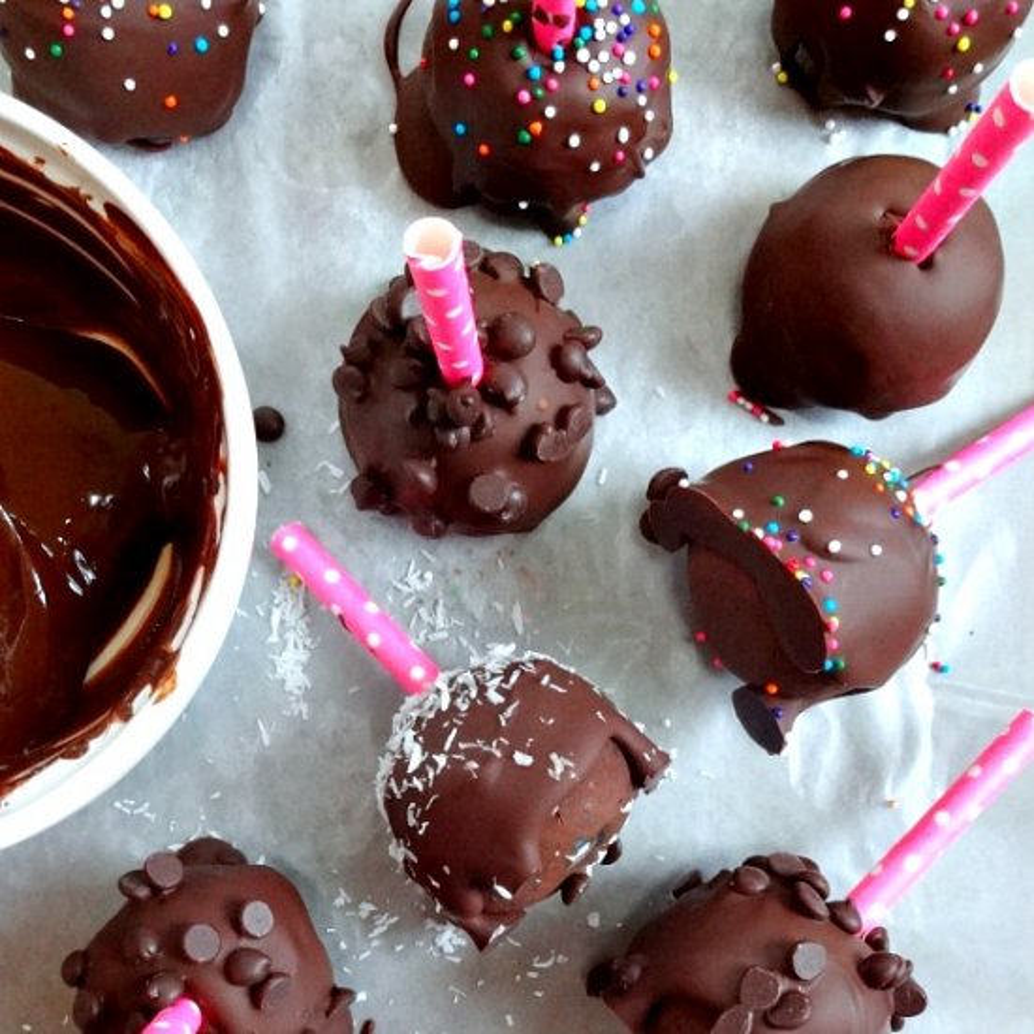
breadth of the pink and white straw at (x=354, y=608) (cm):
0.6
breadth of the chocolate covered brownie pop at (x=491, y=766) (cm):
4.0
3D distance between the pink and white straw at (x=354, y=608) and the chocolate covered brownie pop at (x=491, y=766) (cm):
3.8
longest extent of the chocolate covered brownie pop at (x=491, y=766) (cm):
7.2
